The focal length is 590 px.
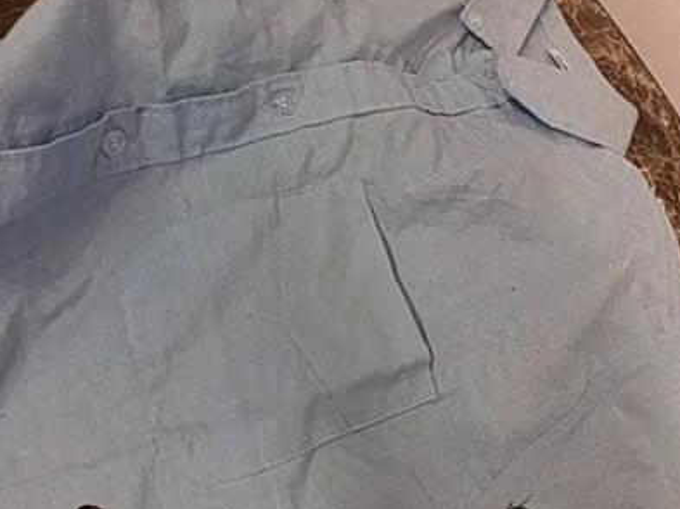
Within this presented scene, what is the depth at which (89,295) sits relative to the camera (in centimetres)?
23.8

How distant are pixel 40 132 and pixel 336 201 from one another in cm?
14.2

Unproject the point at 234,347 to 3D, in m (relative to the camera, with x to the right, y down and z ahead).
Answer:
(-0.045, 0.040, 0.248)

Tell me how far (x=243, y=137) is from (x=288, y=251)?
0.062 m

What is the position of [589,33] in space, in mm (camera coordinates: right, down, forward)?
(201, -174, 424)

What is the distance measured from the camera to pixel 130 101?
23.8 cm

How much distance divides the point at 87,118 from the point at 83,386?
0.110m

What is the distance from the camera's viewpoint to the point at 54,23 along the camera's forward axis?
0.194 metres

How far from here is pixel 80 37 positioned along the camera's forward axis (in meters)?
0.205

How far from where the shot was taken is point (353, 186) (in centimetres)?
29.3

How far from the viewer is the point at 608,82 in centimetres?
40.4

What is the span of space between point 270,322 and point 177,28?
13.6 cm

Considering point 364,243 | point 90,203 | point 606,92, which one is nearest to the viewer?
point 90,203

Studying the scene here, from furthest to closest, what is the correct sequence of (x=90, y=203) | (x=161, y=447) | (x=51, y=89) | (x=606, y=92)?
1. (x=606, y=92)
2. (x=90, y=203)
3. (x=161, y=447)
4. (x=51, y=89)

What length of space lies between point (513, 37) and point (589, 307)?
0.182m

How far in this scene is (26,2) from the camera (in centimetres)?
29.3

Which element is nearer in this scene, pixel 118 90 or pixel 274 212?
pixel 118 90

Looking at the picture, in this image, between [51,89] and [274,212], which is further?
[274,212]

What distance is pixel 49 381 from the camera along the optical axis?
21.9 cm

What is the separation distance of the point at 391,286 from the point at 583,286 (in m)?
0.112

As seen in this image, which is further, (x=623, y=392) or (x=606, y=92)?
(x=606, y=92)

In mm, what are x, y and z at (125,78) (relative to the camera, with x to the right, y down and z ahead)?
(-90, -74, 231)

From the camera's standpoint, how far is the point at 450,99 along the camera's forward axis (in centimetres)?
33.7
